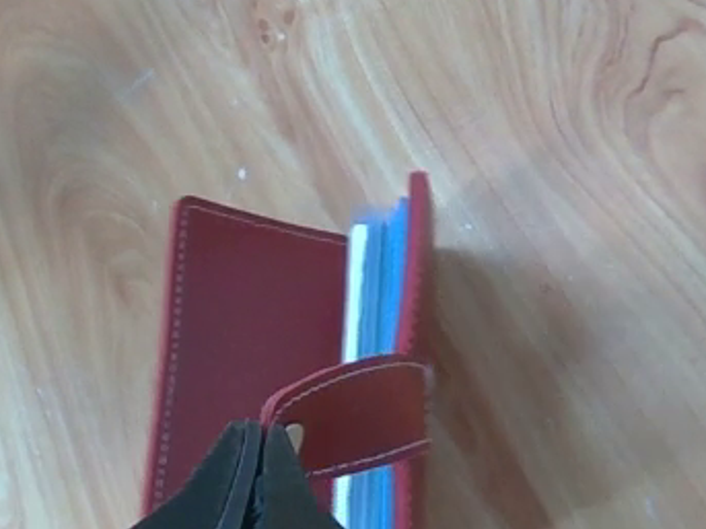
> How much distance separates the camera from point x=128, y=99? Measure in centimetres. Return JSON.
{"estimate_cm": 35.1}
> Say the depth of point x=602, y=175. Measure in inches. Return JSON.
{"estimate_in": 10.0}
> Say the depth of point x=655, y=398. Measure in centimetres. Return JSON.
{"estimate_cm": 23.5}
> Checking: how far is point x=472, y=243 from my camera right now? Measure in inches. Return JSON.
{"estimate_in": 10.6}
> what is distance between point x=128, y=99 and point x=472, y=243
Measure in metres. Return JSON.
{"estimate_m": 0.161}
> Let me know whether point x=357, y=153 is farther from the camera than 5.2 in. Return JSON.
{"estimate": true}
